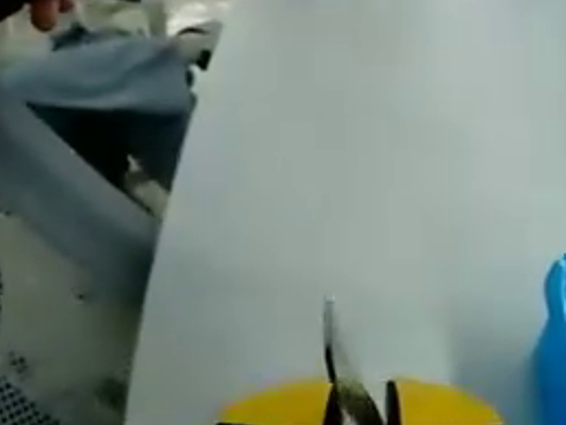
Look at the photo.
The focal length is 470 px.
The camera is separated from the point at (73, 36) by eight hundred eighty-five millimetres.
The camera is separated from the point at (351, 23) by three hundred forty-eight millimetres.
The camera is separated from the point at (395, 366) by one hundred sixty-six millimetres.
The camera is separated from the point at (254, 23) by three hundred eighty millimetres.
